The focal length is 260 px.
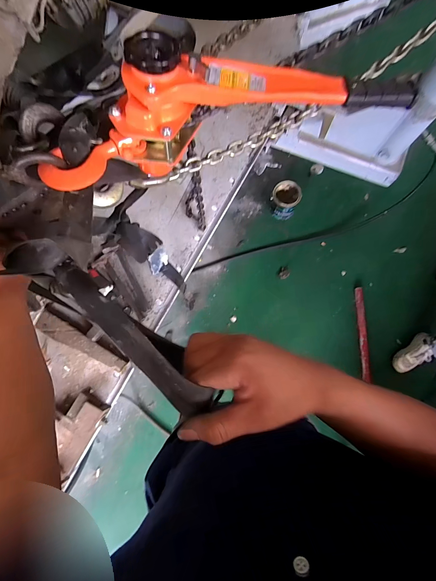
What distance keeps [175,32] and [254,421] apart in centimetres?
188.7

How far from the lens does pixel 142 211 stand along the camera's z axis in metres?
1.055

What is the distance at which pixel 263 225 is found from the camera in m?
1.620

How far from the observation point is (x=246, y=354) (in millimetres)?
229

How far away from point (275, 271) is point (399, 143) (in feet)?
2.654

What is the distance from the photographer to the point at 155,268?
2.335ft

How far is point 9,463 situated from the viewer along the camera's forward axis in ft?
0.899

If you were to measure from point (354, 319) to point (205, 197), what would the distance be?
101.2 cm

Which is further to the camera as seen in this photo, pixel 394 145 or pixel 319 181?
pixel 319 181

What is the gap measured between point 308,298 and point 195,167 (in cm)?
106.7

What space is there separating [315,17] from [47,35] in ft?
4.017

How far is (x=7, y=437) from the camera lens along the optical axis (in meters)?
0.281

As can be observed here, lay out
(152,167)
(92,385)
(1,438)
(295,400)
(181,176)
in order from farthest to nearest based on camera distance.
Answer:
(181,176)
(92,385)
(152,167)
(1,438)
(295,400)

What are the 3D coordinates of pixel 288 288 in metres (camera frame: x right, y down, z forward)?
(0.403, -0.009, 1.491)

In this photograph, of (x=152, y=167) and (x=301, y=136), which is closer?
(x=152, y=167)

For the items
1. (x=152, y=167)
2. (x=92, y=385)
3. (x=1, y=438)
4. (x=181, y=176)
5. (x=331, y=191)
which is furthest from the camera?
(x=331, y=191)

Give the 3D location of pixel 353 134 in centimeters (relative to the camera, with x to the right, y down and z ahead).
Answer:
(61.3, -70.8, 118.2)

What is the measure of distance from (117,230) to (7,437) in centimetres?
42.3

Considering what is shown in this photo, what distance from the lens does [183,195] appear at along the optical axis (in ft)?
3.564

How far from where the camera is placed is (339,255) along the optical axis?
5.068 ft

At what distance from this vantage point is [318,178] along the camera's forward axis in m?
1.660

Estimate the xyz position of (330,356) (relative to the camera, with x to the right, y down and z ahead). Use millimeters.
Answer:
(592, 348, 1372)
